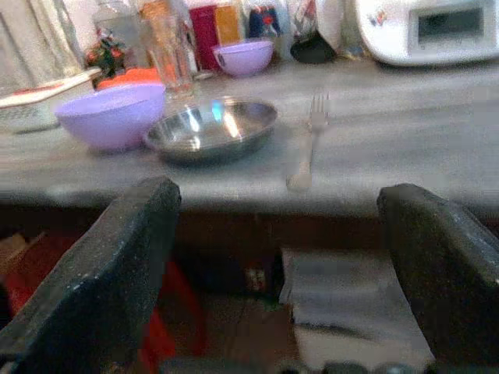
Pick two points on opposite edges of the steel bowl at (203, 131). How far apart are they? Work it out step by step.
Physical span ≈ 14.2 cm
Opposite edges: (147, 142), (275, 119)
Apparent span = √((275 - 147)² + (142 - 119)²) = 130 px
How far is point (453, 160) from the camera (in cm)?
25.6
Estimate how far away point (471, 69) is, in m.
0.487
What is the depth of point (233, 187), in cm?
27.7
